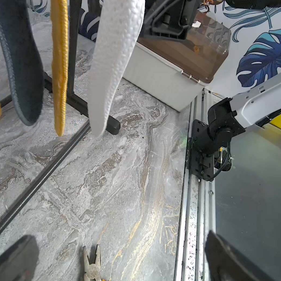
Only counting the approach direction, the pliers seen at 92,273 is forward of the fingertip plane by 4.5 inches.
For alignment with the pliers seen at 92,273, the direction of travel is left.
